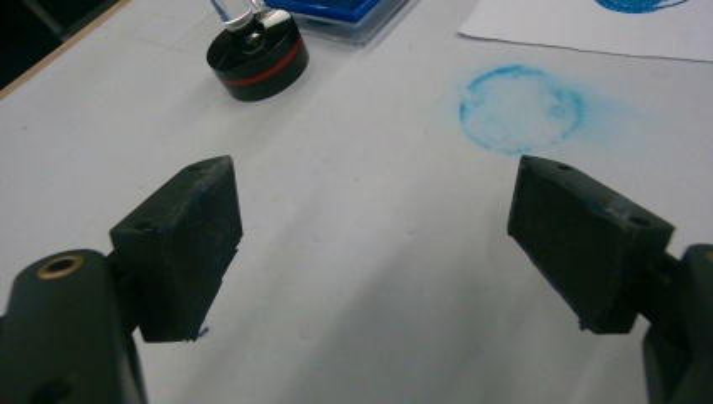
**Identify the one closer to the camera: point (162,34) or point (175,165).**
point (175,165)

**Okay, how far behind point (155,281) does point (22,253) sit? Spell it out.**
twelve centimetres

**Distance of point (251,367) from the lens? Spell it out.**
twelve centimetres

